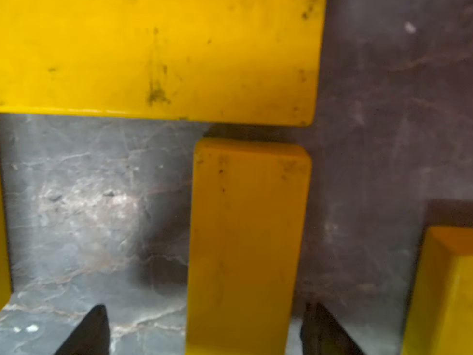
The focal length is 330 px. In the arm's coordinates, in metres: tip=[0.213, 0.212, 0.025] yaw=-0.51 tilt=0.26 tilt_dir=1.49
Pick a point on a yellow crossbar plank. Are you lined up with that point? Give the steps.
Yellow crossbar plank: at (136, 53)
Where the gripper would land: (206, 327)
Gap right in the picture ≈ -0.018 m
Gap up in the picture ≈ 0.073 m
Picture right, in the arm's axes = (cos(yaw), sin(yaw)) = (cos(-0.51), sin(-0.51)) = (0.873, -0.488)
Picture up, in the arm's axes = (-sin(yaw), cos(yaw)) = (0.488, 0.873)
Move = gap right × picture right + gap up × picture up = -0.018 × (0.873, -0.488) + 0.073 × (0.488, 0.873) = (0.020, 0.073) m
Target = tip + move = (0.213, 0.212) + (0.020, 0.073) = (0.233, 0.285) m
Length of the move = √(0.020² + 0.073²) = 0.076 m
Lined up (within 0.02 m)? 0.076 ≥ 0.02, so no
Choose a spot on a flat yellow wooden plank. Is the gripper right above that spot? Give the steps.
Flat yellow wooden plank: at (243, 240)
Where the gripper would land: (206, 327)
Gap right in the picture ≈ 0.010 m
Gap up in the picture ≈ 0.026 m
Picture right, in the arm's axes = (cos(yaw), sin(yaw)) = (cos(-0.51), sin(-0.51)) = (0.873, -0.488)
Picture up, in the arm's axes = (-sin(yaw), cos(yaw)) = (0.488, 0.873)
Move = gap right × picture right + gap up × picture up = 0.010 × (0.873, -0.488) + 0.026 × (0.488, 0.873) = (0.021, 0.018) m
Target = tip + move = (0.213, 0.212) + (0.021, 0.018) = (0.234, 0.230) m
Length of the move = √(0.021² + 0.018²) = 0.028 m
Lined up (within 0.02 m)? 0.028 ≥ 0.02, so no
